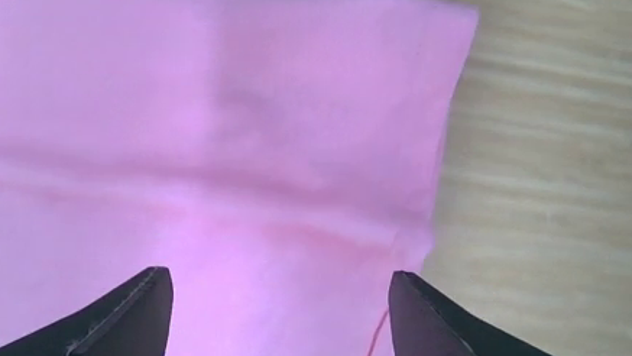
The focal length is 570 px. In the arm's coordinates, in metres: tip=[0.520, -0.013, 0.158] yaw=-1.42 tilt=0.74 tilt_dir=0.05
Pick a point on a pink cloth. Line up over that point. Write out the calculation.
Pink cloth: pixel (61, 112)
Going straight down, the gripper lands at: (257, 211)
Gap right in the image ≈ -0.094 m
Gap up in the image ≈ 0.049 m
Image right, in the arm's axes = (cos(yaw), sin(yaw)) = (cos(-1.42), sin(-1.42)) = (0.150, -0.989)
Image up, in the arm's axes = (-sin(yaw), cos(yaw)) = (0.989, 0.150)
Move = gap right * image right + gap up * image up = -0.094 * (0.150, -0.989) + 0.049 * (0.989, 0.150) = (0.034, 0.100) m
New position = tip + move = (0.520, -0.013) + (0.034, 0.100) = (0.554, 0.087) m
Length of the move = sqrt(0.034^2 + 0.100^2) = 0.106 m
Lined up to begin with (within 0.02 m)? 0.106 >= 0.02, so no
